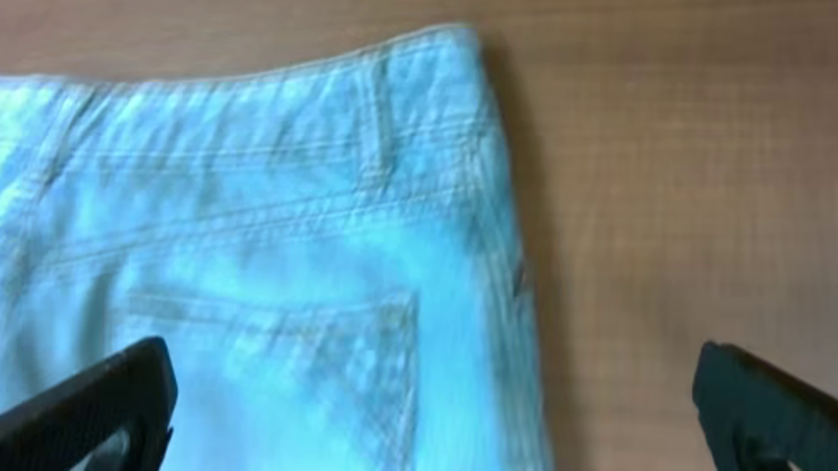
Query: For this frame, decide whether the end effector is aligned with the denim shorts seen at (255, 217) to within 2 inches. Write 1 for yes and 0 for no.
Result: 0
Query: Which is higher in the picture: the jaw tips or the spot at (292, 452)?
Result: the jaw tips
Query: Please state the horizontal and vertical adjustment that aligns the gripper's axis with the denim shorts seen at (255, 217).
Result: left 3.3 inches and down 1.8 inches
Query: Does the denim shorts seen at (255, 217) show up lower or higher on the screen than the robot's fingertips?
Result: higher
